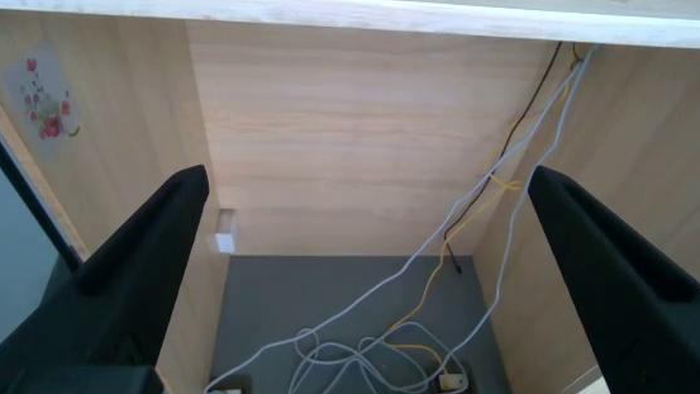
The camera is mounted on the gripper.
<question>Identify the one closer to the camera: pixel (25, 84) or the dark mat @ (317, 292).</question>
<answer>pixel (25, 84)</answer>
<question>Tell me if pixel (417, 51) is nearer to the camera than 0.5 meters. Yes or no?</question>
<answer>no</answer>
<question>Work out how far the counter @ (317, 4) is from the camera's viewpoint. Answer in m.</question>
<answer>0.220 meters</answer>
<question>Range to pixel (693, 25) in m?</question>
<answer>0.242 meters</answer>
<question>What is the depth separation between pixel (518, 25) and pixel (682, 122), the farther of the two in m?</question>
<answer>0.395 meters</answer>
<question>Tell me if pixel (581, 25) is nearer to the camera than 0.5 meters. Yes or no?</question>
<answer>yes</answer>
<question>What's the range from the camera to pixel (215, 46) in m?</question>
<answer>0.764 meters</answer>
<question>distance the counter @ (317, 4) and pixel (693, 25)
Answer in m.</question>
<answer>0.209 meters</answer>
